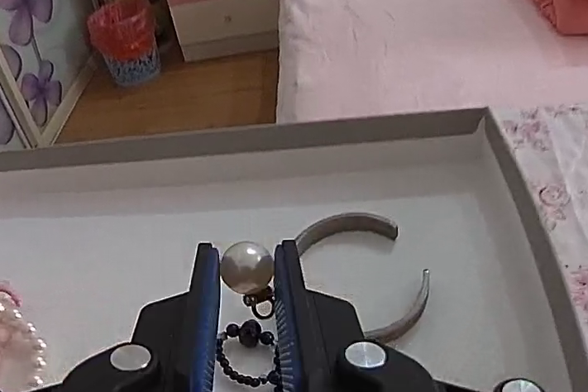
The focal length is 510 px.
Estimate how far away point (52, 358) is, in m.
0.204
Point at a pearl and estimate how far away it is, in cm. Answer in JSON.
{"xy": [246, 266], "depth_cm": 12.0}
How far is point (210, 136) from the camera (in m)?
0.270
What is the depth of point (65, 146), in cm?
28.7
